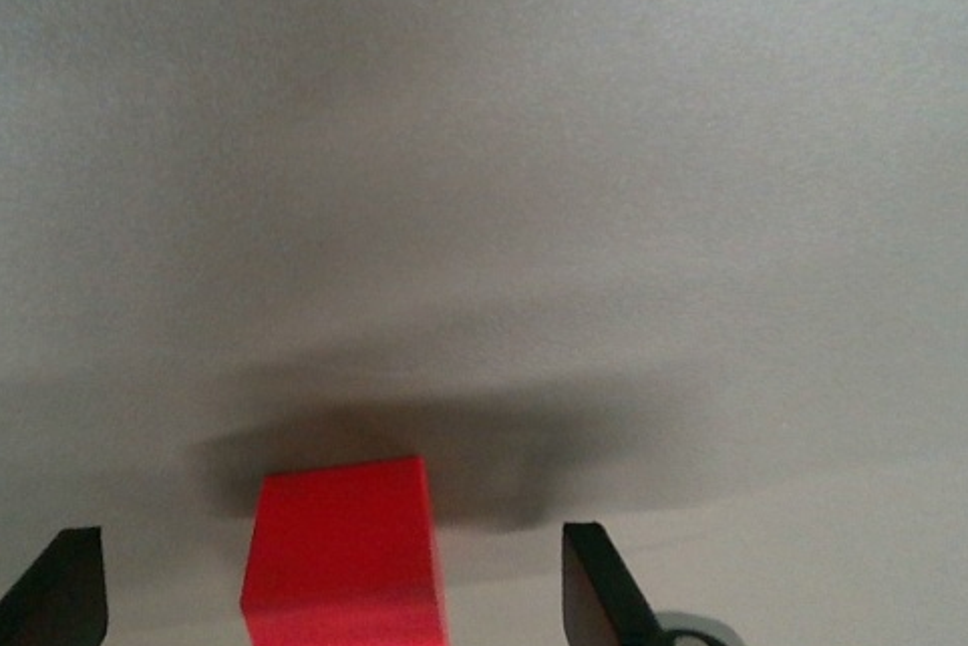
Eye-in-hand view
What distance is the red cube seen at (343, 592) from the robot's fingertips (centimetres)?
Close to 2.9 centimetres.
